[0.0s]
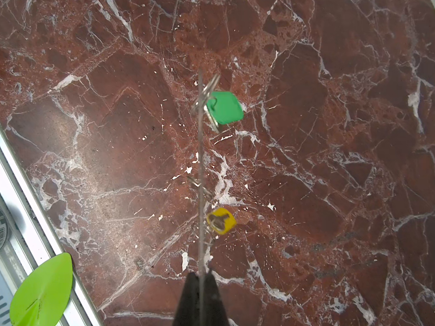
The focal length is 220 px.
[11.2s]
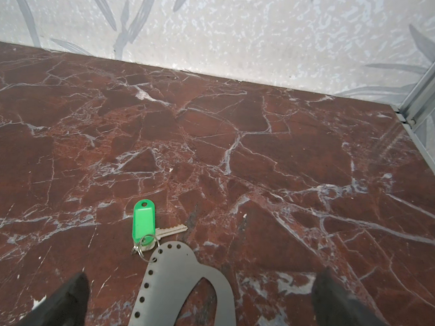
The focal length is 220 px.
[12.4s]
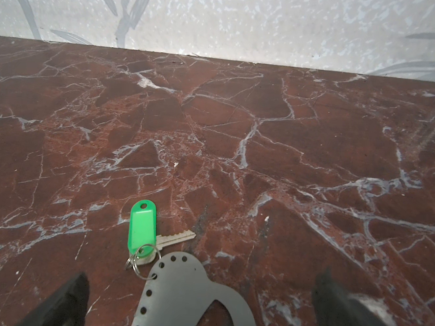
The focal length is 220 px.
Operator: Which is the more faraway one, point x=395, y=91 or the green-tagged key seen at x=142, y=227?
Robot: point x=395, y=91
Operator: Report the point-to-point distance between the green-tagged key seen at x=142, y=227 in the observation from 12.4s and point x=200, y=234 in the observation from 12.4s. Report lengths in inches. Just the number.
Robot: 1.9
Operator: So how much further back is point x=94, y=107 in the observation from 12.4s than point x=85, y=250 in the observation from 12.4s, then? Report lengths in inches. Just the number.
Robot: 4.6
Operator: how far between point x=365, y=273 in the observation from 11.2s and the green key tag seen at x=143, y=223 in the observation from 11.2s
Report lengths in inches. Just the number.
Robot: 8.5
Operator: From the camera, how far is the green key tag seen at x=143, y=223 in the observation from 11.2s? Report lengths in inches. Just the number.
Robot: 8.7
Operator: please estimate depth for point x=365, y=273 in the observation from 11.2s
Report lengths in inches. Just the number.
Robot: 8.9
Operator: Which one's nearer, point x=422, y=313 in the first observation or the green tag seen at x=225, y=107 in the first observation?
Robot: green tag seen at x=225, y=107 in the first observation
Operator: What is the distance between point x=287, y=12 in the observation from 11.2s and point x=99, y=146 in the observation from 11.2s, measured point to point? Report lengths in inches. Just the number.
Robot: 14.6
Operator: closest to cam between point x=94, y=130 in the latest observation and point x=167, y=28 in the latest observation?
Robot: point x=94, y=130 in the latest observation
